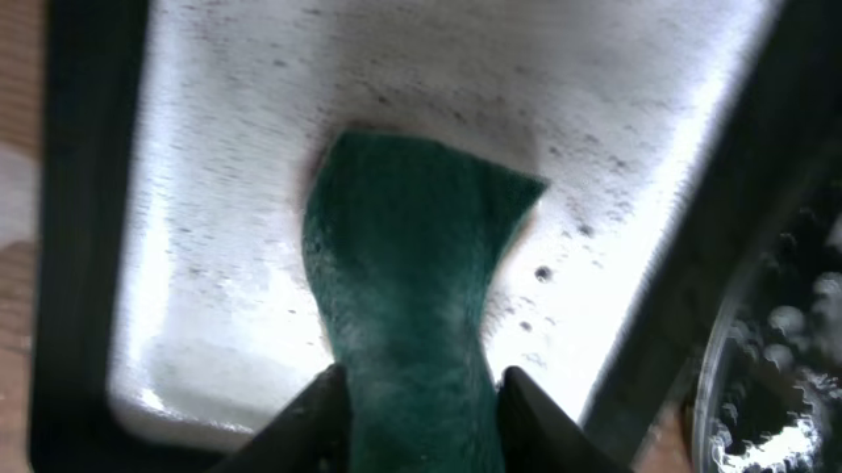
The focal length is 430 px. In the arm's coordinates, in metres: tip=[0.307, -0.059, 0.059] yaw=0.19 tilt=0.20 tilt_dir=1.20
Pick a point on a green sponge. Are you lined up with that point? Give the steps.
Green sponge: at (409, 263)
Going straight down, the gripper lands at: (419, 388)
Error right in the image ≈ 0.000 m
Error up in the image ≈ 0.021 m
Image right, in the arm's axes = (cos(yaw), sin(yaw)) = (cos(0.19), sin(0.19)) = (0.982, 0.189)
Image up, in the arm's axes = (-sin(yaw), cos(yaw)) = (-0.189, 0.982)
Move = error right × image right + error up × image up = 0.000 × (0.982, 0.189) + 0.021 × (-0.189, 0.982) = (-0.004, 0.021) m
Target = tip + move = (0.307, -0.059) + (-0.004, 0.021) = (0.303, -0.038) m
Distance to move = √((-0.004)² + 0.021²) = 0.021 m
Lined up (within 0.02 m)? 0.021 ≥ 0.02, so no
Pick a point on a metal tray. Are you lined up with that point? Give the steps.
Metal tray: at (237, 197)
Going straight down, the gripper lands at: (419, 388)
Error right in the image ≈ -0.053 m
Error up in the image ≈ 0.033 m
Image right, in the arm's axes = (cos(yaw), sin(yaw)) = (cos(0.19), sin(0.19)) = (0.982, 0.189)
Image up, in the arm's axes = (-sin(yaw), cos(yaw)) = (-0.189, 0.982)
Move = error right × image right + error up × image up = -0.053 × (0.982, 0.189) + 0.033 × (-0.189, 0.982) = (-0.058, 0.022) m
Target = tip + move = (0.307, -0.059) + (-0.058, 0.022) = (0.249, -0.037) m
Distance to move = √((-0.058)² + 0.022²) = 0.062 m
Lined up (within 0.02 m)? 0.062 ≥ 0.02, so no
